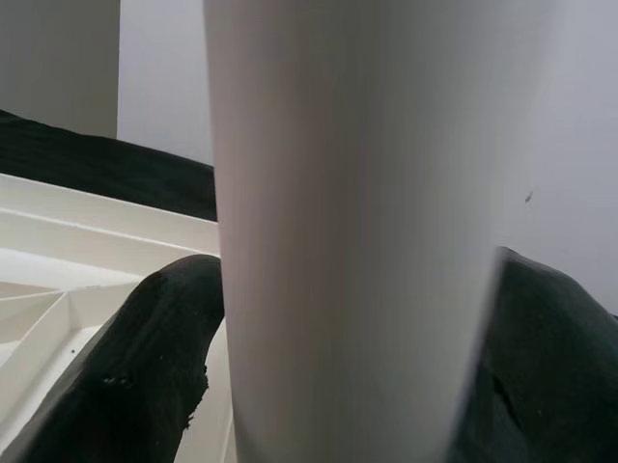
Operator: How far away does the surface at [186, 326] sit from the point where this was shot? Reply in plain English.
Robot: Looks like 7.0 cm.
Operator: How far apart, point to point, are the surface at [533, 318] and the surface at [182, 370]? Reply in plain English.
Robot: Just about 6.2 cm.
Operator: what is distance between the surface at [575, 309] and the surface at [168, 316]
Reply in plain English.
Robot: Straight line: 6.9 cm.
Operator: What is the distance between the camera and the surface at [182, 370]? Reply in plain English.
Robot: 6.7 cm from the camera.
